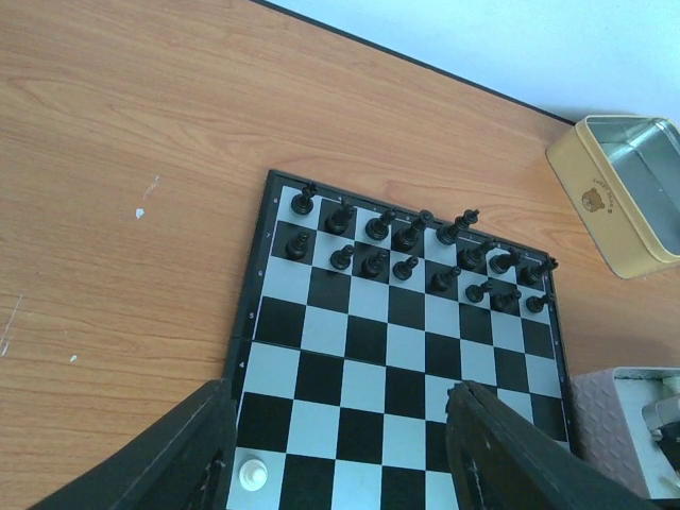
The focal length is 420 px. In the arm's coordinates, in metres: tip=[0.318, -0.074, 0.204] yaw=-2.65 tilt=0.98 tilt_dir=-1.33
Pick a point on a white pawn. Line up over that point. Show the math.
White pawn: pixel (253, 470)
Where the gripper would land: (236, 454)
Gap right in the picture ≈ 0.011 m
Gap up in the picture ≈ -0.008 m
Picture right, in the arm's axes = (cos(yaw), sin(yaw)) = (cos(-2.65), sin(-2.65)) = (-0.882, -0.472)
Picture up, in the arm's axes = (-sin(yaw), cos(yaw)) = (0.472, -0.882)
Move = gap right * picture right + gap up * picture up = 0.011 * (-0.882, -0.472) + (-0.008) * (0.472, -0.882) = (-0.013, 0.002) m
Goal = tip + move = (0.318, -0.074) + (-0.013, 0.002) = (0.305, -0.072) m
Length of the move = sqrt((-0.013)^2 + 0.002^2) = 0.013 m
Already lined up (within 0.02 m)? 0.013 < 0.02, so yes
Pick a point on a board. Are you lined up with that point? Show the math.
Board: pixel (345, 360)
Where the gripper would land: (236, 454)
Gap right in the picture ≈ 0.068 m
Gap up in the picture ≈ 0.061 m
Picture right, in the arm's axes = (cos(yaw), sin(yaw)) = (cos(-2.65), sin(-2.65)) = (-0.882, -0.472)
Picture up, in the arm's axes = (-sin(yaw), cos(yaw)) = (0.472, -0.882)
Move = gap right * picture right + gap up * picture up = 0.068 * (-0.882, -0.472) + 0.061 * (0.472, -0.882) = (-0.031, -0.086) m
Goal = tip + move = (0.318, -0.074) + (-0.031, -0.086) = (0.287, -0.160) m
Length of the move = sqrt((-0.031)^2 + (-0.086)^2) = 0.091 m
Lined up (within 0.02 m)? 0.091 >= 0.02, so no
